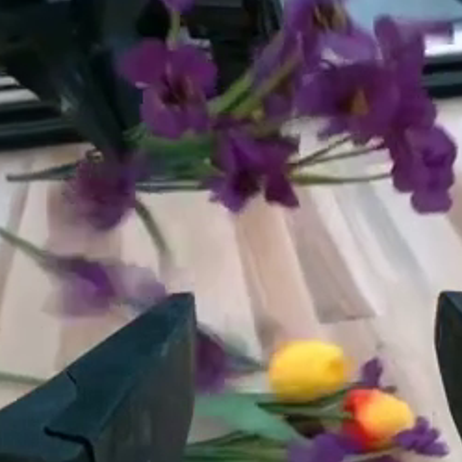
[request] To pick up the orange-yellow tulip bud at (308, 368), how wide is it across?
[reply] 5.0 centimetres
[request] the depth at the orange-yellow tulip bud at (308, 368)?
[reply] 35.1 centimetres
